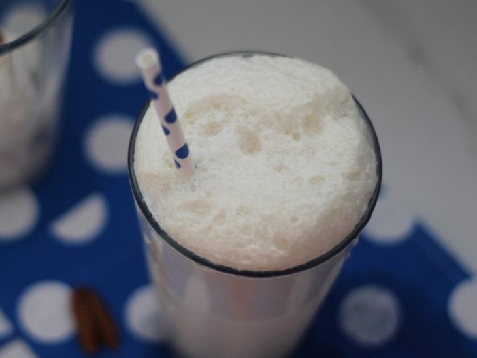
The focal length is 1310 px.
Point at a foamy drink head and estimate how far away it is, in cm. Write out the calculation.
Position in the image: (259, 161)
Edges: (135, 170), (373, 155)
Span in the image = sqrt((373 - 135)**2 + (170 - 155)**2) = 238 px
Real span ~ 8.0 cm
Depth = focal length * real span / span in the image = 1310 * 8.0 / 238 = 44.0 cm
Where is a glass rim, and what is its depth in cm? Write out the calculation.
Position in the image: (228, 269)
Edges: (128, 172), (369, 216)
Span in the image = sqrt((369 - 128)**2 + (216 - 172)**2) = 245 px
Real span ~ 8.1 cm
Depth = focal length * real span / span in the image = 1310 * 8.1 / 245 = 43.3 cm
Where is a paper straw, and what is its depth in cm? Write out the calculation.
Position in the image: (165, 111)
Edges: (144, 49), (188, 176)
Span in the image = sqrt((188 - 144)**2 + (176 - 49)**2) = 134 px
Real span ~ 4.2 cm
Depth = focal length * real span / span in the image = 1310 * 4.2 / 134 = 41.1 cm
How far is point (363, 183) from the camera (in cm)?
43.8
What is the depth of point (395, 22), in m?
0.61
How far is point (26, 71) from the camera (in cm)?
53.1
